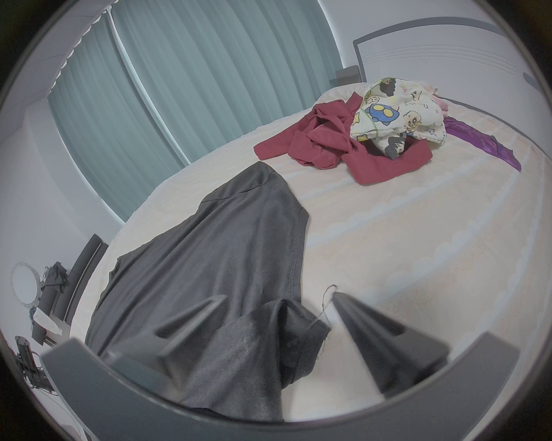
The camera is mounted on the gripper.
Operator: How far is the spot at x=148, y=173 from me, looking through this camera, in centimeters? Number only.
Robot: 134.1
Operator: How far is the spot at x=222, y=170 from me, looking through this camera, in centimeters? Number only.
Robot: 48.9
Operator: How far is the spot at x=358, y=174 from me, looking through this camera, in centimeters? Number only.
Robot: 18.1
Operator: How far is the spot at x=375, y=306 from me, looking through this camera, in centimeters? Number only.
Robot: 9.3
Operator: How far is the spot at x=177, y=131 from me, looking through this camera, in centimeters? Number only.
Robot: 115.0
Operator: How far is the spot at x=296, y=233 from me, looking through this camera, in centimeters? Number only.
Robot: 15.9
